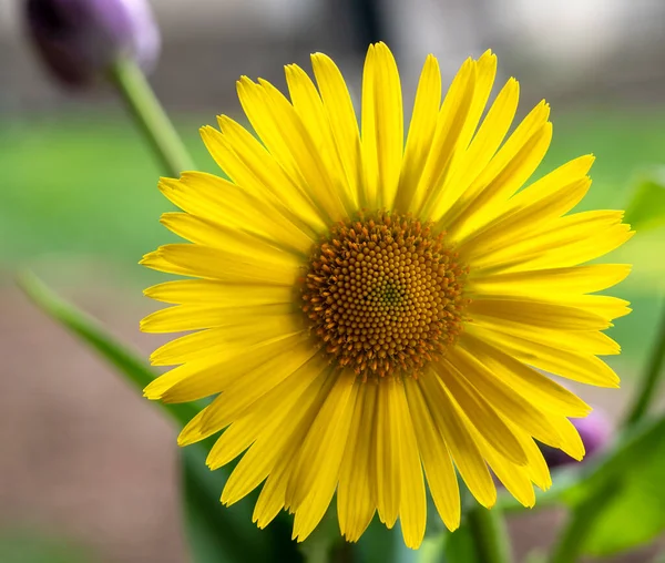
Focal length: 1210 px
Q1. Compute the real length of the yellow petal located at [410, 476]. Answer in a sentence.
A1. In the real world, the longest dimension of the yellow petal located at [410, 476] is about 0.022 m.

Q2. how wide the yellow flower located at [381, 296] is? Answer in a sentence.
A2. In reality, the yellow flower located at [381, 296] is 0.065 m wide.

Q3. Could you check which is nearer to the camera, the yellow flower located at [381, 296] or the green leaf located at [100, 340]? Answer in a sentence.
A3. Of the two, the yellow flower located at [381, 296] and the green leaf located at [100, 340], the one nearest the camera is the yellow flower.

